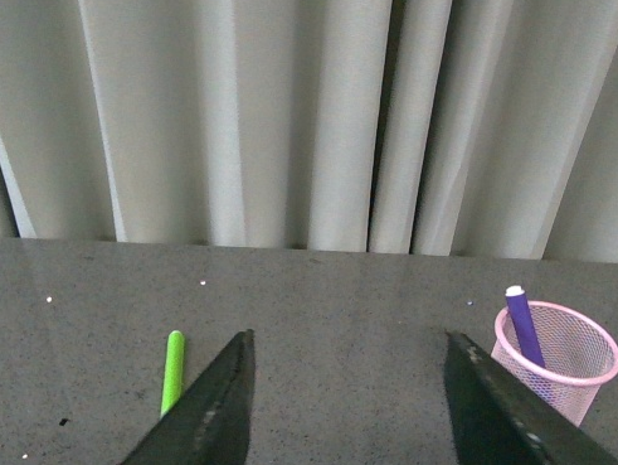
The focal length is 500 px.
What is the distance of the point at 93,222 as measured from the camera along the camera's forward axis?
68.0 cm

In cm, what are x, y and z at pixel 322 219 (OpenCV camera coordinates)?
(1.8, -1.6, 64.9)

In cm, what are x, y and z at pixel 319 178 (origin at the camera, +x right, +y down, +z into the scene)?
(1.2, -6.7, 62.4)

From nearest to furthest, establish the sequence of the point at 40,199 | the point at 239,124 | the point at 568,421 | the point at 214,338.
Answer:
the point at 568,421 → the point at 214,338 → the point at 239,124 → the point at 40,199

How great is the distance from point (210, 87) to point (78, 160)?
20.3 centimetres

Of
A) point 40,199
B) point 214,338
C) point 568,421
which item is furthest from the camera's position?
point 40,199

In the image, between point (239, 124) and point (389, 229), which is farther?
point (389, 229)

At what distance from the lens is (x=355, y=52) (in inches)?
20.77

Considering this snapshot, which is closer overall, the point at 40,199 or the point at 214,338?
the point at 214,338

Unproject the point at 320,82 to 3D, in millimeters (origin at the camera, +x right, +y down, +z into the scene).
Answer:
(13, -169, 573)

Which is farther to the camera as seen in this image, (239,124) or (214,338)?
(239,124)

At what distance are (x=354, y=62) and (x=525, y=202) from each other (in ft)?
0.964

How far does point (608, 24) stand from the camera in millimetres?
514

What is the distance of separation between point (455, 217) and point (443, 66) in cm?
18.9

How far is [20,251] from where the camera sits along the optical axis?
62.0cm

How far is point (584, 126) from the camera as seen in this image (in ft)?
1.898

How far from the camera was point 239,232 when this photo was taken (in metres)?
0.649

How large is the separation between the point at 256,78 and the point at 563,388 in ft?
1.346

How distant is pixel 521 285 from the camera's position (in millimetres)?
625

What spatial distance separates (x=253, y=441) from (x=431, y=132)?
402 millimetres

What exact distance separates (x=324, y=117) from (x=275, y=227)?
6.26 inches

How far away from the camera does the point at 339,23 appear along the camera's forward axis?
524 mm

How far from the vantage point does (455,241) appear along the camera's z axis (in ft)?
2.300
